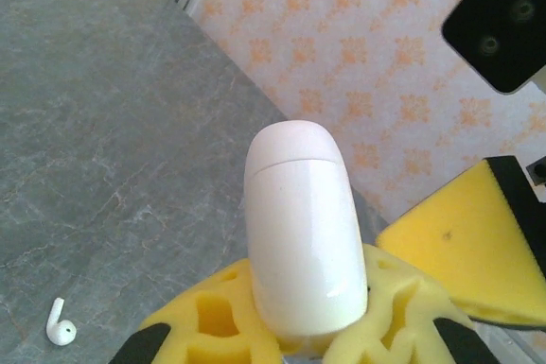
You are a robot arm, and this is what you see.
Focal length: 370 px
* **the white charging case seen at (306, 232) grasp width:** 2 cm
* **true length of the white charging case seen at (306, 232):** 4 cm
